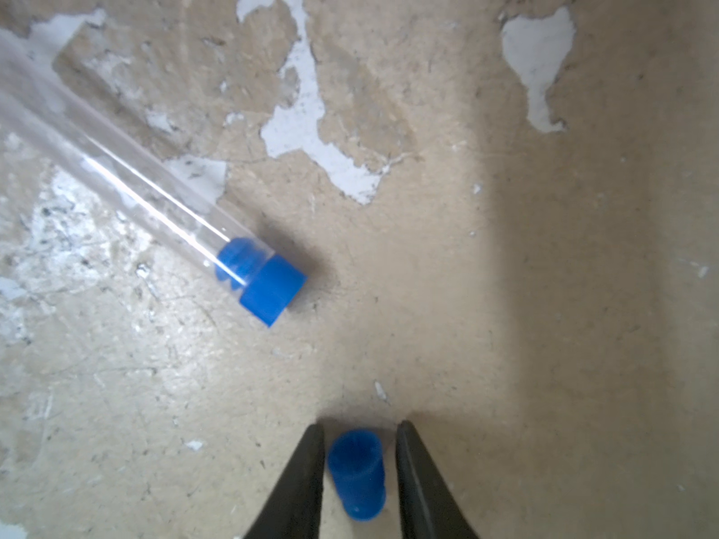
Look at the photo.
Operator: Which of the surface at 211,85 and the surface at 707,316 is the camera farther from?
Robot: surface at 707,316
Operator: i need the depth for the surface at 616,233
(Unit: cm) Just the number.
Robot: 9.5
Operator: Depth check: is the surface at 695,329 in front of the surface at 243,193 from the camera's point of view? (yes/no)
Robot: no
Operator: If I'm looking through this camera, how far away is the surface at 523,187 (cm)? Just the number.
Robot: 8.9
